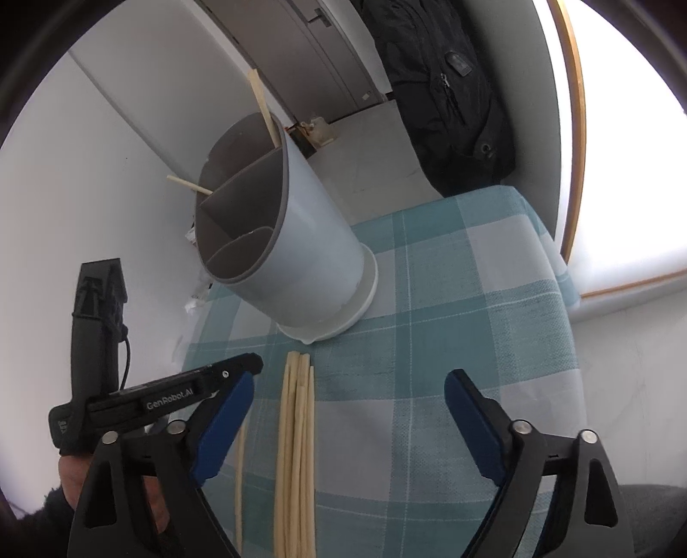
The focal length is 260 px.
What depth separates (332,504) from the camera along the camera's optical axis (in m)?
0.146

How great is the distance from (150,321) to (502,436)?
3.848 feet

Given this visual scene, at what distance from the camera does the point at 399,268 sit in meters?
0.237

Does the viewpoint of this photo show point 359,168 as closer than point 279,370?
No

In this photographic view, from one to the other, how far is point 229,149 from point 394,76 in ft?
0.821

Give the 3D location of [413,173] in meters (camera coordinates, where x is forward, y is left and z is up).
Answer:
(1.016, -0.261, 0.530)

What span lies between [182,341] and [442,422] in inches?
39.35

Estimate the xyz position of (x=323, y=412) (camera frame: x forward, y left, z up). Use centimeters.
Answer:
(19.3, 2.2, -8.9)

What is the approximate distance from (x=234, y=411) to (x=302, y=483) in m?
0.123

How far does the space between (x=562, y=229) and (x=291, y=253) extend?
329 mm

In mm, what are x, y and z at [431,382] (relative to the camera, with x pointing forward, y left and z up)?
(168, -54, -57)

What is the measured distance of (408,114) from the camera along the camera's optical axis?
31.3cm

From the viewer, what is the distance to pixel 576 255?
286 millimetres

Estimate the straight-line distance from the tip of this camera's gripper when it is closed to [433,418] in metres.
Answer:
0.070

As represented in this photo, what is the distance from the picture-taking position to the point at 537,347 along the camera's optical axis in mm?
141

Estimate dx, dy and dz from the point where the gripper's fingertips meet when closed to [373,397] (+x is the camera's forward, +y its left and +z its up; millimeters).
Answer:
(52, -15, -35)

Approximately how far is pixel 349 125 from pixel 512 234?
6.664ft

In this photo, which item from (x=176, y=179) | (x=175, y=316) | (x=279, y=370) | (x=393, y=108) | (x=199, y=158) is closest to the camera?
(x=176, y=179)

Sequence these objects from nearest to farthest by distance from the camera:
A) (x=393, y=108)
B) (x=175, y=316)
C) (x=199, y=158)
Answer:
(x=175, y=316), (x=199, y=158), (x=393, y=108)

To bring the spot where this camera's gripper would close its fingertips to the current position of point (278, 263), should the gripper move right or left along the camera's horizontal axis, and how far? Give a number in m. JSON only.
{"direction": "left", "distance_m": 0.045}

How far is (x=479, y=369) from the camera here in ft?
0.510

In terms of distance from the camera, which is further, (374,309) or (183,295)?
(183,295)

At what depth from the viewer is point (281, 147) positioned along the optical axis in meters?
0.145

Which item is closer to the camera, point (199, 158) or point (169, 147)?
point (169, 147)

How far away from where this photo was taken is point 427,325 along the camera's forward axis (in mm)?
193

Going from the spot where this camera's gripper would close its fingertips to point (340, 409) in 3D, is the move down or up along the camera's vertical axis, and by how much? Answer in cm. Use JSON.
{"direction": "down", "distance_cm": 4.8}

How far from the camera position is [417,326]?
19.7 cm
